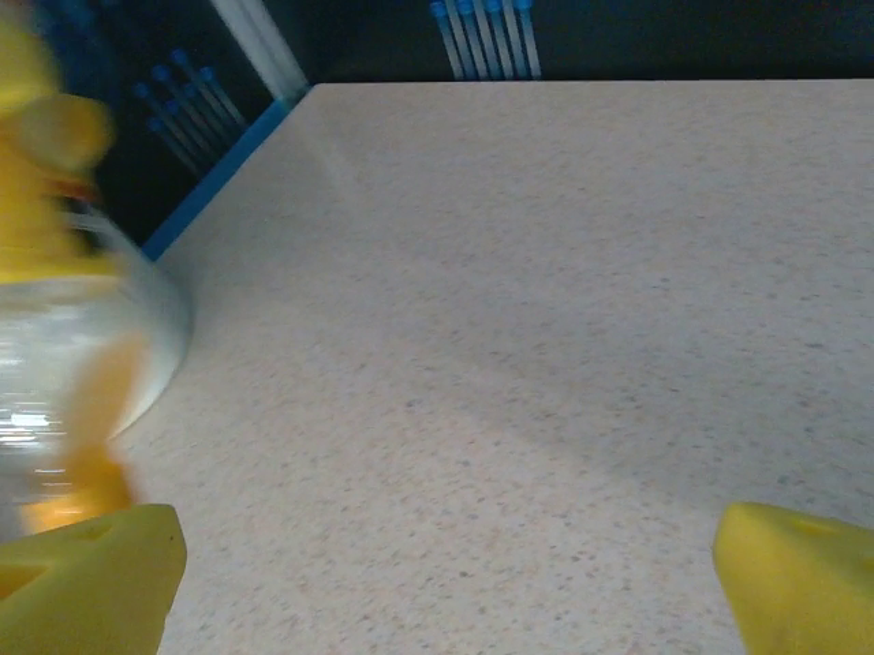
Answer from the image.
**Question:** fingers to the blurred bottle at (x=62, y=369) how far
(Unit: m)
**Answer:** about 0.145 m

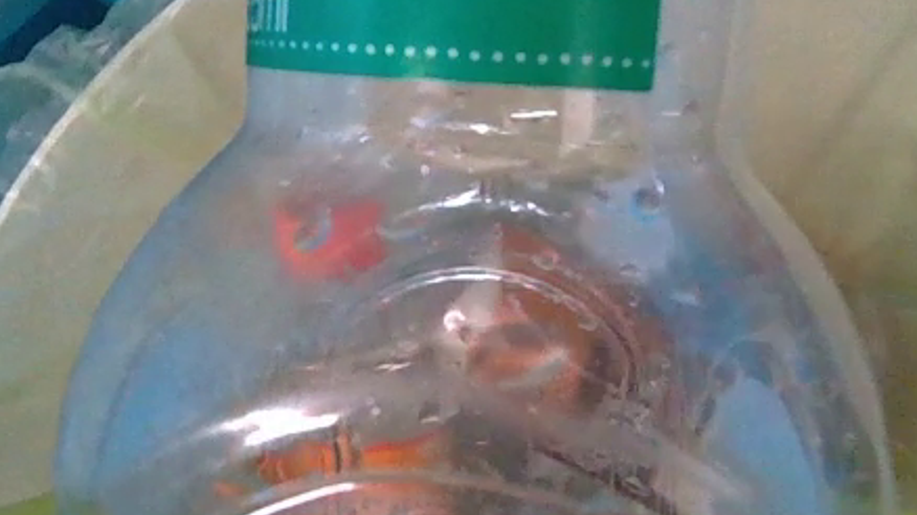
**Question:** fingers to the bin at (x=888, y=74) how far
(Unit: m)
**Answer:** about 0.171 m

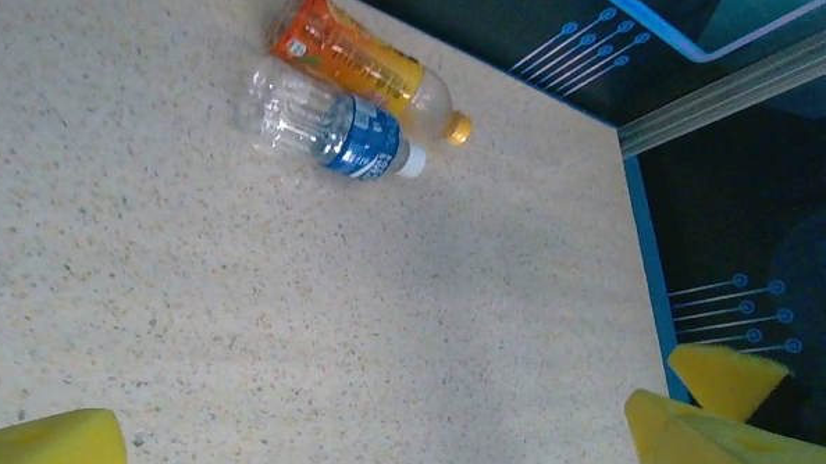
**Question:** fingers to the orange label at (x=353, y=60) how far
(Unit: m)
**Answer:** about 0.405 m

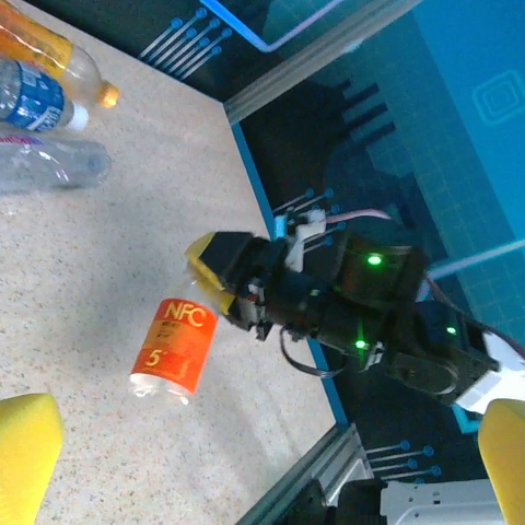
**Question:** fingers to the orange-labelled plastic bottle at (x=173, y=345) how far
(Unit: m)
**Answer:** about 0.290 m

